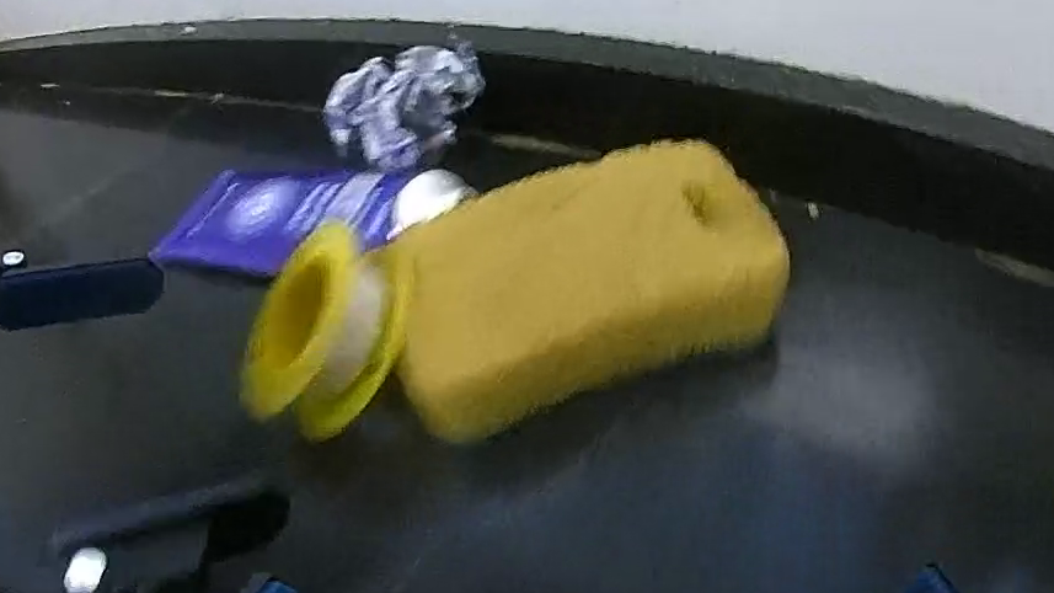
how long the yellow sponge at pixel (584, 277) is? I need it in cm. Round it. 10 centimetres.
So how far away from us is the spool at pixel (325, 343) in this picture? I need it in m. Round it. 0.17 metres.
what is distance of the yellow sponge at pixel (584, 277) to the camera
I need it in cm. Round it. 19 centimetres.
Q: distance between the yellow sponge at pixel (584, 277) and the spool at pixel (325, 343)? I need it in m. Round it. 0.07 metres.
